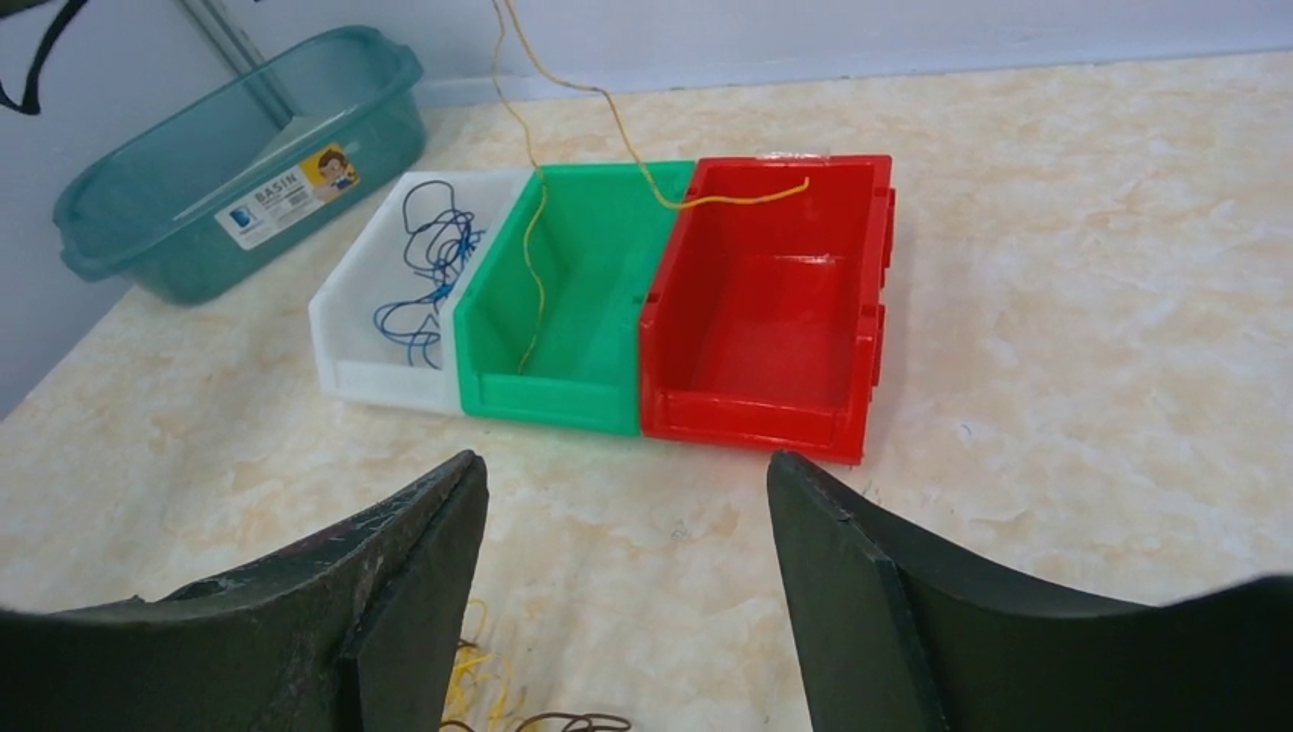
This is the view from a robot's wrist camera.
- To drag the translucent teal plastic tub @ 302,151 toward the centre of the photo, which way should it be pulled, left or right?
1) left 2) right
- 2
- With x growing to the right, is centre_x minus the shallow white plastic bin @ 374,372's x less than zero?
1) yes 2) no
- 2
